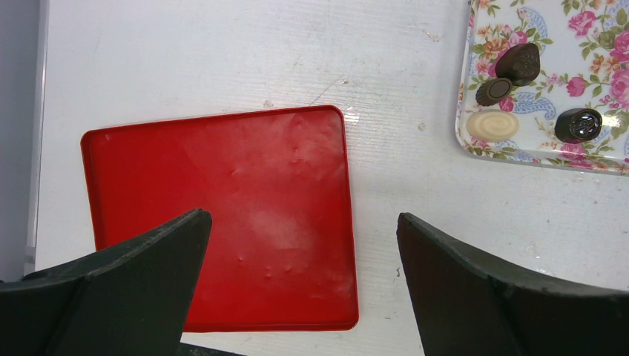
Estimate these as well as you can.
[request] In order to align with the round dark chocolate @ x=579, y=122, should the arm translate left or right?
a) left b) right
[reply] b
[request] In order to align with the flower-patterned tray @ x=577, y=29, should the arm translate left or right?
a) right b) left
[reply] a
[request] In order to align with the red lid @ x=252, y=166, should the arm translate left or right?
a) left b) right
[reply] a
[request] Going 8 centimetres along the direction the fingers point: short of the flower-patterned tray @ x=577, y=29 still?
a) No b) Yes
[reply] b
